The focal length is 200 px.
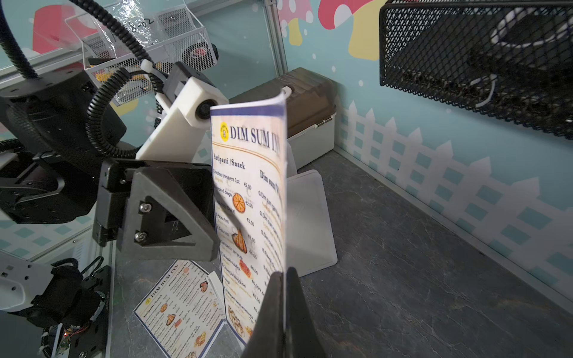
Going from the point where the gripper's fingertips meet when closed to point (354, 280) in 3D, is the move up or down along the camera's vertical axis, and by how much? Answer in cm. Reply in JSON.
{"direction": "down", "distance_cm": 15.2}

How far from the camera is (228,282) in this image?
148mm

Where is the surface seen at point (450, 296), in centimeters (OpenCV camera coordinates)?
(30.3, 20.5, 35.8)

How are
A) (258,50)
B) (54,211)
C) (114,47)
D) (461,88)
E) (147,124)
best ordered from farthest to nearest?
(258,50)
(147,124)
(114,47)
(54,211)
(461,88)

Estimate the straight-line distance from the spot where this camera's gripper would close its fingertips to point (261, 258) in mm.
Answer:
24

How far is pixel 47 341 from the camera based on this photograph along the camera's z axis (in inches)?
17.73

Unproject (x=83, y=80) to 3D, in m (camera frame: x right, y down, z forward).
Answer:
(-0.169, -0.074, 0.170)

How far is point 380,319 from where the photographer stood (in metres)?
0.358

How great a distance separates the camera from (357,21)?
0.435 m

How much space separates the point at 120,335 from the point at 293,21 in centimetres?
85.9

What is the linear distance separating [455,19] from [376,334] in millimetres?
419

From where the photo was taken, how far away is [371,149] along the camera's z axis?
576 millimetres

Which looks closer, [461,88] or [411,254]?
[461,88]

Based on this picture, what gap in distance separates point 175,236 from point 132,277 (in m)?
0.501

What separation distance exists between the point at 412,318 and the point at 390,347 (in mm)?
61

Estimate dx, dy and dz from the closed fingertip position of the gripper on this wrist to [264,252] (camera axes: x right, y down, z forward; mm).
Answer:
(-10, -10, 16)

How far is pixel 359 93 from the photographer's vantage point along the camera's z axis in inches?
20.50

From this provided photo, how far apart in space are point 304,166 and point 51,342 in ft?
2.382

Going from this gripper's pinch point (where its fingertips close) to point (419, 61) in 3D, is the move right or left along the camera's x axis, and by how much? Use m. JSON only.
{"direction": "right", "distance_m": 0.139}

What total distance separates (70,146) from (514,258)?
68.3 cm

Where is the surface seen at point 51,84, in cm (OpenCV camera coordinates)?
(-17.5, -6.3, 15.2)

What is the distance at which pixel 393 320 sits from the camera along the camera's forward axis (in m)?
0.354

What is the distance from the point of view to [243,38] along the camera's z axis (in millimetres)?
640

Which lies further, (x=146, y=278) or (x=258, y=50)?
(x=258, y=50)

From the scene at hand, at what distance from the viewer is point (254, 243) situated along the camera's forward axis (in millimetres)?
119

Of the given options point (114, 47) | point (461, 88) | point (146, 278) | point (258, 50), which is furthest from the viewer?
point (258, 50)

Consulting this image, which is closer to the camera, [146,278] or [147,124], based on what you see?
[146,278]
